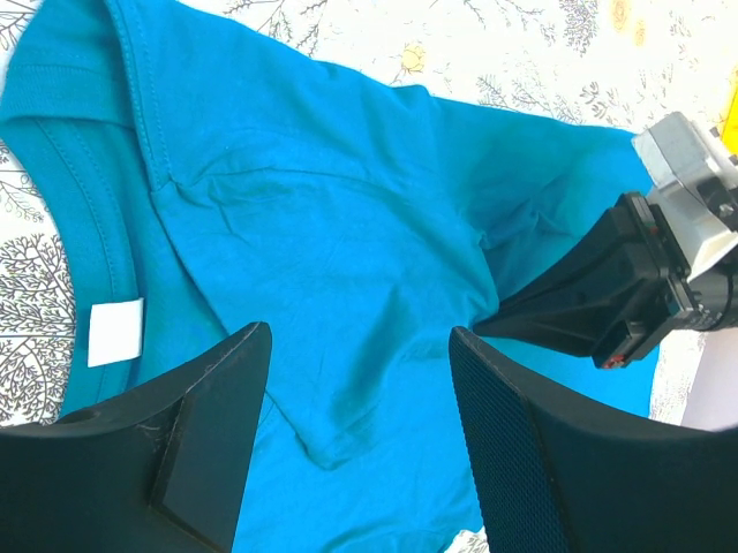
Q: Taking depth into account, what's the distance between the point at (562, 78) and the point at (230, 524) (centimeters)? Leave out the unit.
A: 36.7
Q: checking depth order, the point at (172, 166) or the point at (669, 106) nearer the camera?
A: point at (172, 166)
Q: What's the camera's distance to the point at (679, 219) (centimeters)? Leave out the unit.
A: 23.0
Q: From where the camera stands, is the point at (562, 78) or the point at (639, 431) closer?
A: point at (639, 431)
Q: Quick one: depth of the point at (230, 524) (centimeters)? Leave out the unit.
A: 10.8
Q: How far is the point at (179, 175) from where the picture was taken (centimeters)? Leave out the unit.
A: 19.0
